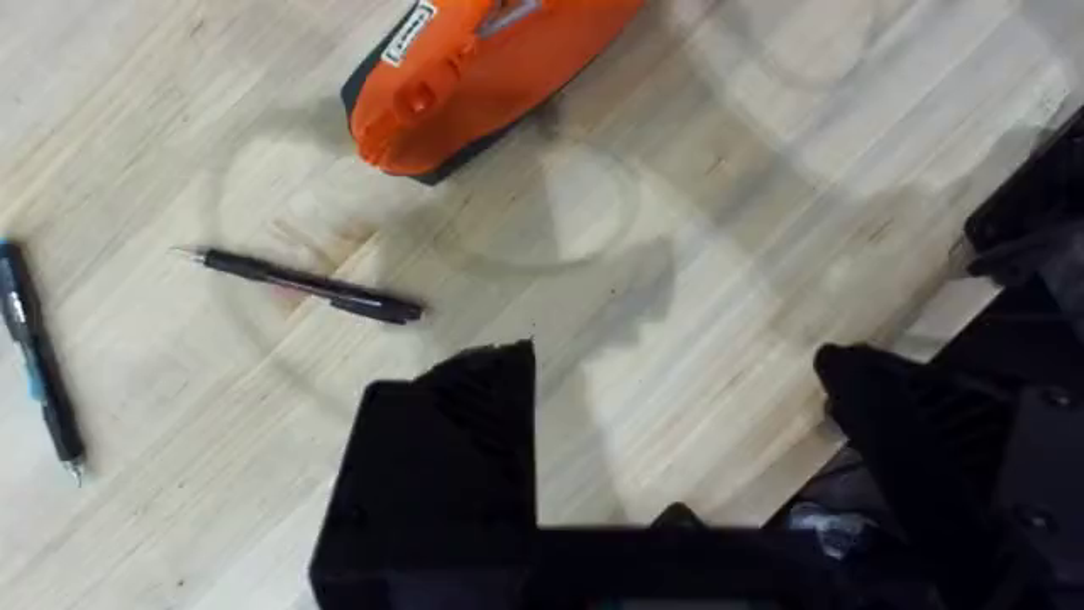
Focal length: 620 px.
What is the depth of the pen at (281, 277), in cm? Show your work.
Real span ≈ 14.6 cm
Endpoints: (177, 247), (419, 318)
Span in the image = √((419 - 177)² + (318 - 247)²) = 252 px
Distance = focal length × real span / span in the image = 620 × 14.6 / 252 = 35.9 cm
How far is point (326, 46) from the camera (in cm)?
35.8
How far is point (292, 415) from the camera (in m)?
0.392
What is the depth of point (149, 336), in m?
0.367
